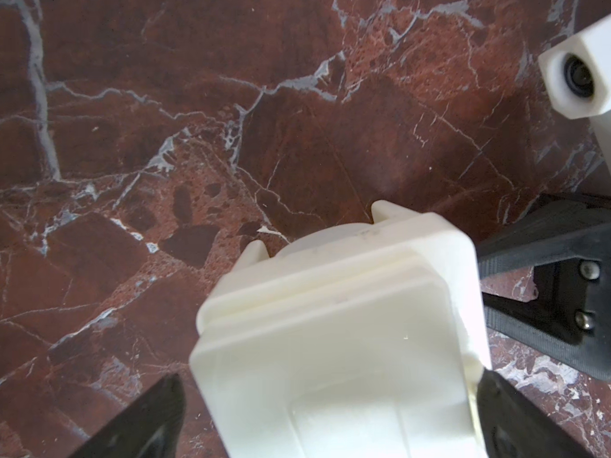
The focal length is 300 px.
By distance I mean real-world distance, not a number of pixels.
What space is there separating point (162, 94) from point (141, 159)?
0.034m

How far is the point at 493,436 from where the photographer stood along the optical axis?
0.083m

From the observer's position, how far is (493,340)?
195 millimetres

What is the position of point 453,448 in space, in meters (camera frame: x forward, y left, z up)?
(0.090, -0.046, -0.063)

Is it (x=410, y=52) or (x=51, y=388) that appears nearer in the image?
(x=410, y=52)

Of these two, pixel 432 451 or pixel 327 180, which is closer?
pixel 432 451

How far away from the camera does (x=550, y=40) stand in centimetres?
15.5

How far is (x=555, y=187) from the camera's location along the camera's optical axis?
174 mm

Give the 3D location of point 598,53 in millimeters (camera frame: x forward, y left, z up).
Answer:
(103, -112, 63)

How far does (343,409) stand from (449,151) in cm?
14.2

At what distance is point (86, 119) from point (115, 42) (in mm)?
39

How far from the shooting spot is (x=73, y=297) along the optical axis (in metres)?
0.179

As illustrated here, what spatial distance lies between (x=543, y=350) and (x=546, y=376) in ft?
0.353

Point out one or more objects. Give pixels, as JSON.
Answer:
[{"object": "dispenser", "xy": [334, 369]}]

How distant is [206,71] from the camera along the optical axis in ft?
0.510

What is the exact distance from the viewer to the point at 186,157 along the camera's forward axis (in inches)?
6.47

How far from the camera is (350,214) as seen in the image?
0.174 m

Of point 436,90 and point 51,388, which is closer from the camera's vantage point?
point 436,90
